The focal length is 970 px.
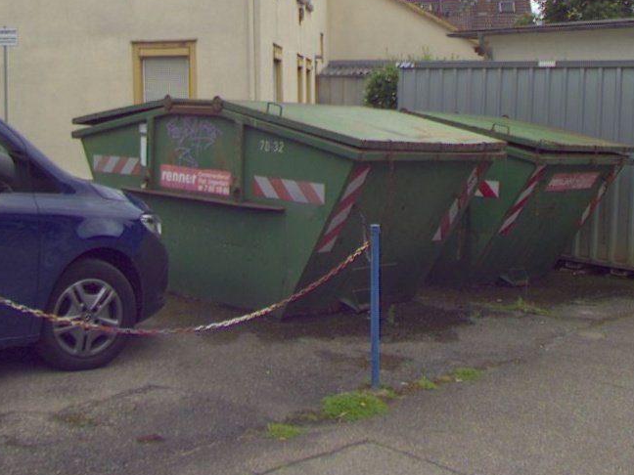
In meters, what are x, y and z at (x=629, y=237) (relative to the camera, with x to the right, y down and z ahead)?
(3.12, -0.03, 10.16)

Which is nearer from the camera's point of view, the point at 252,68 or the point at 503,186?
the point at 503,186

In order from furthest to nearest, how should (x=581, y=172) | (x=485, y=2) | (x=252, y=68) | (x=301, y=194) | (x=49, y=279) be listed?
1. (x=485, y=2)
2. (x=252, y=68)
3. (x=581, y=172)
4. (x=301, y=194)
5. (x=49, y=279)

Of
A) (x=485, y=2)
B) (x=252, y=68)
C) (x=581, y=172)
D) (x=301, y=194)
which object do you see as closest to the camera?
(x=301, y=194)

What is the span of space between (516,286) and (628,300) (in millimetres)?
946

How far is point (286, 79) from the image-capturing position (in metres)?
19.3

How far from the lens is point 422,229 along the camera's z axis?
25.3ft

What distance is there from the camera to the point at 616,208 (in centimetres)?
1021

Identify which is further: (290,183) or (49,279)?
(290,183)

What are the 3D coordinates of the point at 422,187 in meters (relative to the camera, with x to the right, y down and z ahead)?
(0.77, -0.37, 7.34)

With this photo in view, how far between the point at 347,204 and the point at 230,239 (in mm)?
1143

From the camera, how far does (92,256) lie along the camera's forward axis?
18.1 feet

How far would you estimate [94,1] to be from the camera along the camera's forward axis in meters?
16.6

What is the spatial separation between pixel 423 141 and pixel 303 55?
52.4 feet

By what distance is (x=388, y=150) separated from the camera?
6.65 meters

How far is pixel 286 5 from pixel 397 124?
12.9 metres

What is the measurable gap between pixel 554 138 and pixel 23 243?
4.82 meters

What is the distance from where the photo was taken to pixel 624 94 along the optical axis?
10.0 metres

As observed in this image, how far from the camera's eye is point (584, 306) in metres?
8.19

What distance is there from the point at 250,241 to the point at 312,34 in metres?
17.6

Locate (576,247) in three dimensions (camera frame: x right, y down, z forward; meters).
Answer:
(2.70, 0.09, 10.54)

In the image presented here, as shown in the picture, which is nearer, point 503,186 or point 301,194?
point 301,194

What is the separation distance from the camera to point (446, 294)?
8.41m
